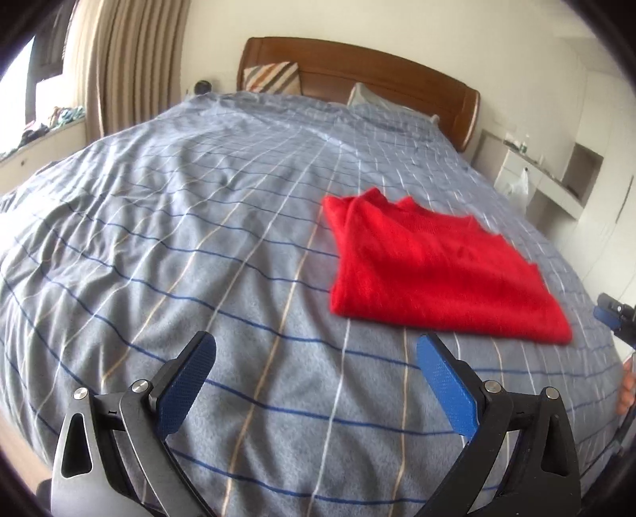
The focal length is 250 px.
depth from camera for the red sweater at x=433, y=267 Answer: ~212 millimeters.
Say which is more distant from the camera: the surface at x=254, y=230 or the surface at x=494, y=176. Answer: The surface at x=494, y=176.
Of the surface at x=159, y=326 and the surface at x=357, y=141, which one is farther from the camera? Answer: The surface at x=357, y=141.
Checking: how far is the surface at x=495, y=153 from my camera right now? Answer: ~1295 millimeters.
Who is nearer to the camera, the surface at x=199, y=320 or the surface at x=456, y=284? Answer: The surface at x=199, y=320.
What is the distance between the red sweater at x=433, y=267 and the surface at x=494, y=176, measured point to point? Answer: ~1714 millimeters.
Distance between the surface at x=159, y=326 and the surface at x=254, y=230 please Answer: ~136 millimeters.
